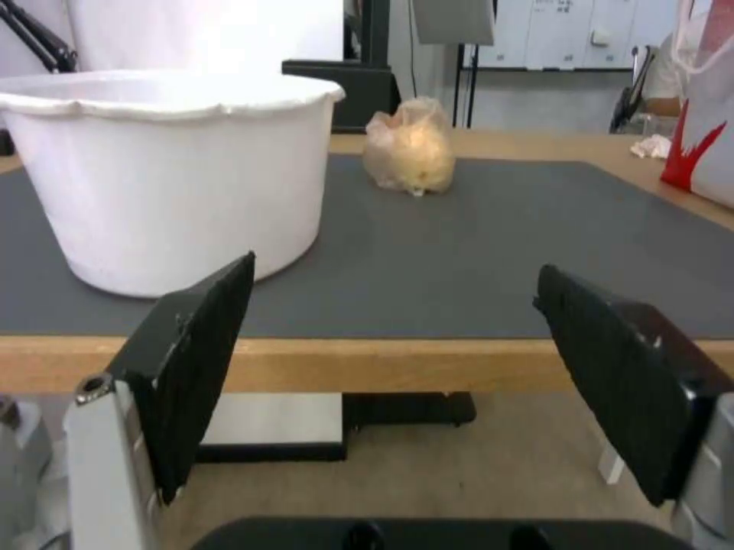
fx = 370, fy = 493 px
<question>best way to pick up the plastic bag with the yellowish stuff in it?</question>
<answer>Close gently around its body, since the bag is thin and the contents may be soft.</answer>
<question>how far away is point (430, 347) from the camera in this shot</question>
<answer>21.0 cm</answer>
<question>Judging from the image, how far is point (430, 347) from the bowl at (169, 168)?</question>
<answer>15.8 cm</answer>
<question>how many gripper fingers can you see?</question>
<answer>Two black fingers are visible, one on each side.</answer>
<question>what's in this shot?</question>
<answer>A wrist-camera view of two black gripper fingers in front of a wood-edged table with a dark grey mat, holding a big white tub, a tied clear plastic bag with something yellowish inside, and a white and red bag at the right edge.</answer>
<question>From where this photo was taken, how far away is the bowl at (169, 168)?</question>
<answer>19.2 cm</answer>
